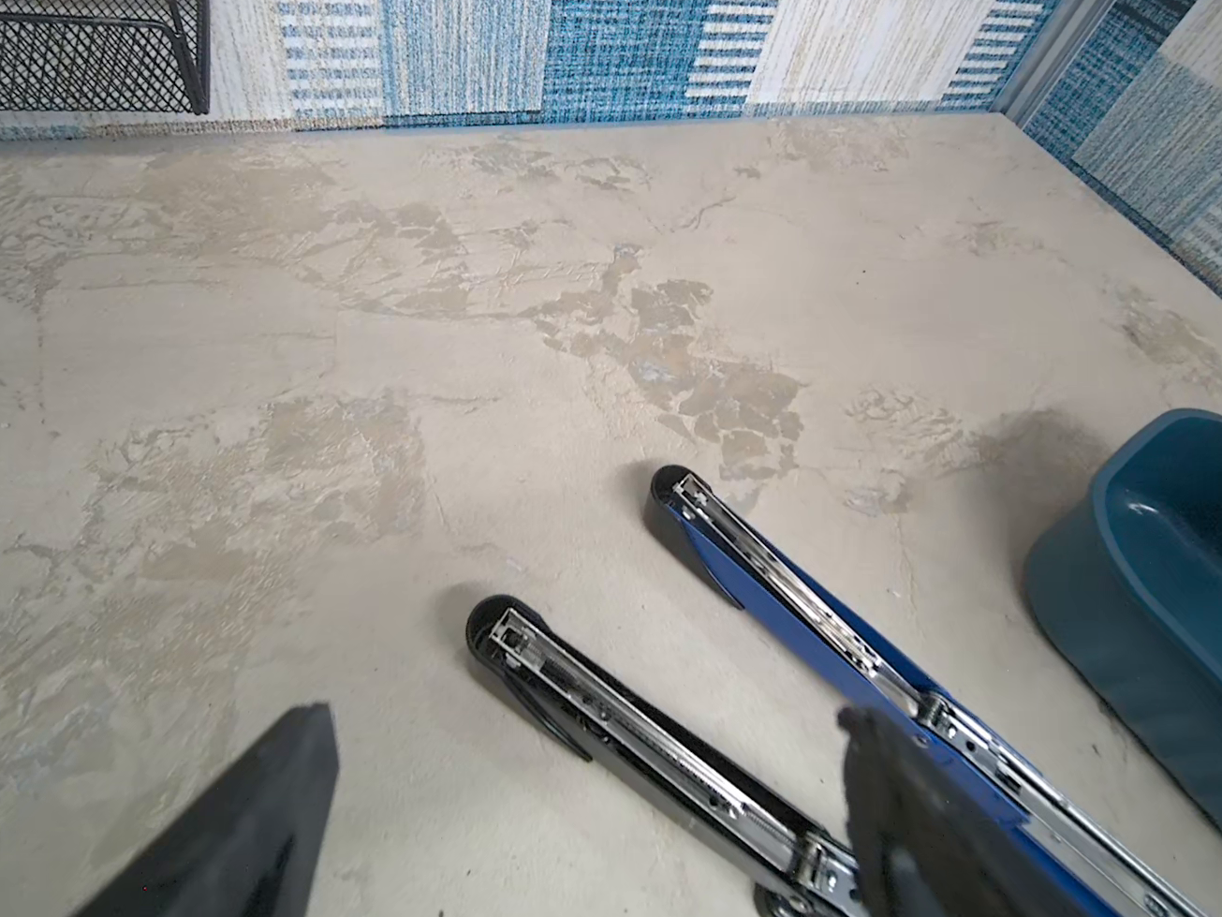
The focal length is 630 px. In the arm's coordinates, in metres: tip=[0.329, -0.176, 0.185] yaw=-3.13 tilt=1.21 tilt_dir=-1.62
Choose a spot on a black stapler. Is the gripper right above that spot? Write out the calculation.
Black stapler: pixel (547, 669)
Spot straight below the gripper: (496, 888)
Gap right in the picture ≈ 0.013 m
Gap up in the picture ≈ 0.060 m
Picture right, in the arm's axes = (cos(yaw), sin(yaw)) = (cos(-3.13), sin(-3.13)) = (-1.000, -0.012)
Picture up, in the arm's axes = (-sin(yaw), cos(yaw)) = (0.012, -1.000)
Move = gap right × picture right + gap up × picture up = 0.013 × (-1.000, -0.012) + 0.060 × (0.012, -1.000) = (-0.012, -0.060) m
New position = tip + move = (0.329, -0.176) + (-0.012, -0.060) = (0.317, -0.236) m
Distance to move = √((-0.012)² + (-0.060)²) = 0.061 m
Lined up (within 0.02 m)? 0.061 ≥ 0.02, so no
